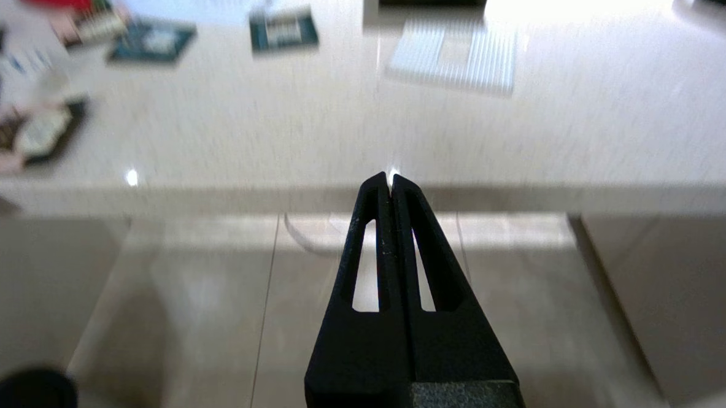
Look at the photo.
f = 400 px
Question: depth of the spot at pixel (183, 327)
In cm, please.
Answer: around 112.1 centimeters

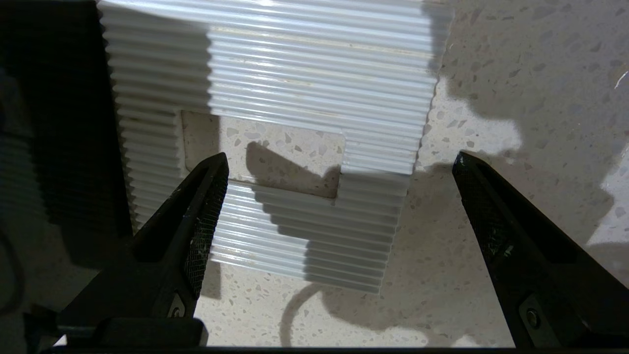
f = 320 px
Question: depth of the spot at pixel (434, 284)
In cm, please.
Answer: around 15.2 centimeters

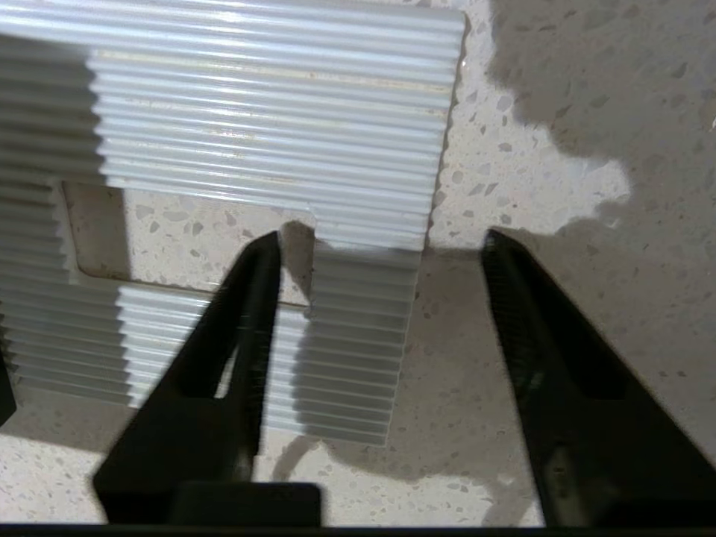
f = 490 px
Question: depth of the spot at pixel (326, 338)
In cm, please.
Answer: around 14.3 centimeters

